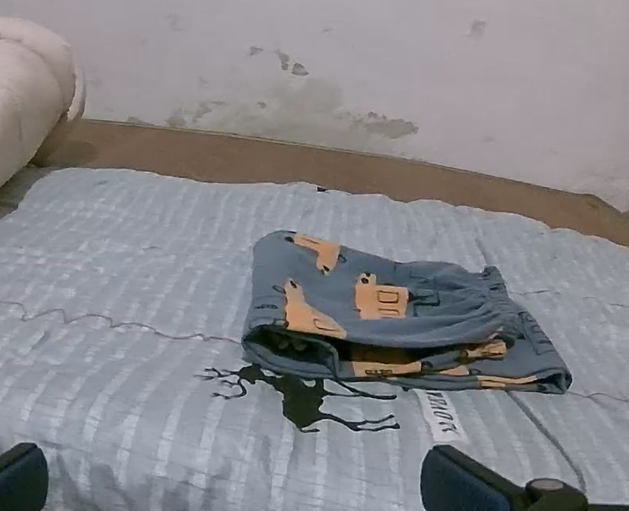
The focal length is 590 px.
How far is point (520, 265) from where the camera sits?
653 mm

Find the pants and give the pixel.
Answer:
[396, 314]

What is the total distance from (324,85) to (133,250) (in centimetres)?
117.1

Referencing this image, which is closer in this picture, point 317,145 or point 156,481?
point 156,481

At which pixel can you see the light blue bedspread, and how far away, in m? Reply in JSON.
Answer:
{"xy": [72, 330], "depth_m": 0.377}

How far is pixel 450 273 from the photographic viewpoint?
1.531 feet

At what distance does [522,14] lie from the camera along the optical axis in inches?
59.24

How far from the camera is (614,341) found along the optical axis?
497 mm

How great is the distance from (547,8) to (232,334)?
152.9 cm

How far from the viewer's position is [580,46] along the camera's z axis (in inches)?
59.85

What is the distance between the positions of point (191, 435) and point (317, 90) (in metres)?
1.453

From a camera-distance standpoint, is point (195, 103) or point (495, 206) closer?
point (495, 206)

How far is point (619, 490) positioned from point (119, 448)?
266 mm

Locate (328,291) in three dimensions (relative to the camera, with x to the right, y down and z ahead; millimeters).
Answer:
(11, 27, 443)

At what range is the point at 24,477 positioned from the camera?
4.36 inches

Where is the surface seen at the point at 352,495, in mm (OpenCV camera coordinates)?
(19, 108, 251)

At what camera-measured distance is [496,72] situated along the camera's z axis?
1.563 metres

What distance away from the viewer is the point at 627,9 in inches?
57.81

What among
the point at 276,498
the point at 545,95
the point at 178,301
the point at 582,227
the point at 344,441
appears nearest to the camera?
the point at 276,498
